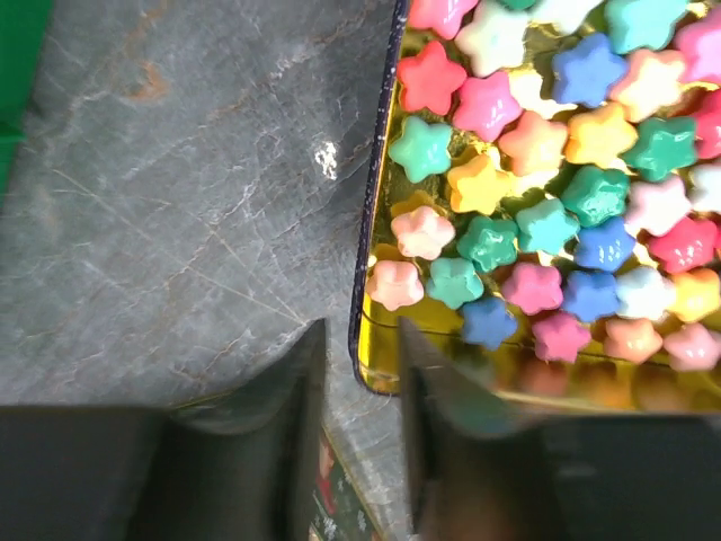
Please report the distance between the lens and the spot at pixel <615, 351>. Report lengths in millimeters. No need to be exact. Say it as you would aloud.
one hundred ninety-seven millimetres

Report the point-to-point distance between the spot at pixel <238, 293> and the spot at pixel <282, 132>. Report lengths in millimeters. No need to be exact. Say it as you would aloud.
seventy-eight millimetres

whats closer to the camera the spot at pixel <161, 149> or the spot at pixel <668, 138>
the spot at pixel <668, 138>

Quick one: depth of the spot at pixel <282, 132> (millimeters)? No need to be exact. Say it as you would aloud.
one hundred seventy-seven millimetres

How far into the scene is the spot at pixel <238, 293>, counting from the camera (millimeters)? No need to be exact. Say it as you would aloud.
two hundred eight millimetres

